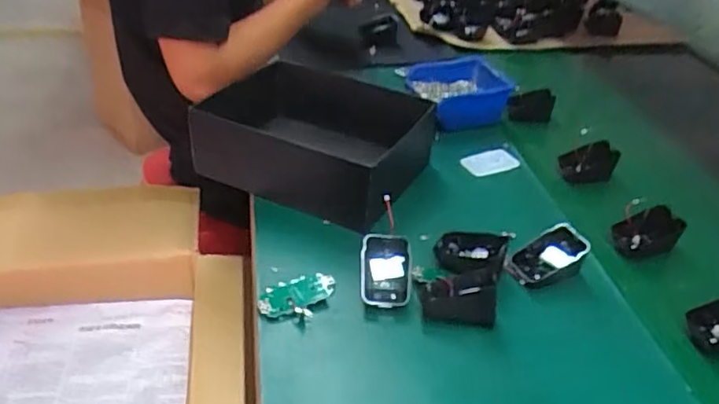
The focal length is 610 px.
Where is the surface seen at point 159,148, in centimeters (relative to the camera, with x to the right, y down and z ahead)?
(-58.6, -15.8, 178.9)

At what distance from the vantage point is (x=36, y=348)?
0.748m

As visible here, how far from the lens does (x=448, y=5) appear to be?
1.090 metres

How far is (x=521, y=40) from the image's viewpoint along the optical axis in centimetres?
107.8

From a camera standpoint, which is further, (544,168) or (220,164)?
(544,168)

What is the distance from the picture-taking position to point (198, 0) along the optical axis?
752 millimetres

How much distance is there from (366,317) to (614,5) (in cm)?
99.4

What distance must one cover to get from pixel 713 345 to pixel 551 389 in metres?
0.164

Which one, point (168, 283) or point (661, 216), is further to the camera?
point (168, 283)

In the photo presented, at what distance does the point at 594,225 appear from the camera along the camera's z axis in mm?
797

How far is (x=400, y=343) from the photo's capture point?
1.732 feet

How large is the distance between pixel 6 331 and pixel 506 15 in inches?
38.54

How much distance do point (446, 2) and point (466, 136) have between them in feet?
1.207

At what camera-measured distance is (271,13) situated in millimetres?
891

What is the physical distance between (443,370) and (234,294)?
37.2cm

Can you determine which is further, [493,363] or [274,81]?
[274,81]

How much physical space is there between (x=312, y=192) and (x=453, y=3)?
2.019 ft

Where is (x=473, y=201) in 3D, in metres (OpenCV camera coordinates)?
(0.144, 0.000, 0.776)

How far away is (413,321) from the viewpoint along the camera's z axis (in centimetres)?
54.7

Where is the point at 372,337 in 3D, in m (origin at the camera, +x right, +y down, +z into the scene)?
(0.011, 0.120, 0.538)

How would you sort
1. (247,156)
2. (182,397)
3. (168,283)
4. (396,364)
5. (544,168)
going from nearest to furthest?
(396,364)
(247,156)
(182,397)
(168,283)
(544,168)

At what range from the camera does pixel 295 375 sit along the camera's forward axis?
1.639 feet

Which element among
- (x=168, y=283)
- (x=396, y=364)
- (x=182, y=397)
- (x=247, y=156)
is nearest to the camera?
(x=396, y=364)
